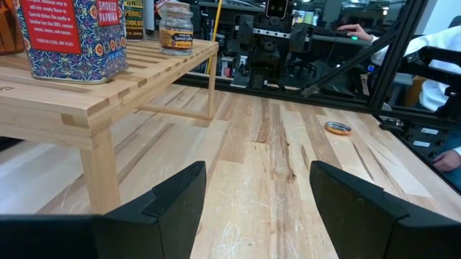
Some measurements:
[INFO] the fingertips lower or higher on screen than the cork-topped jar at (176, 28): lower
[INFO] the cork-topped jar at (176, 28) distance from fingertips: 24 centimeters
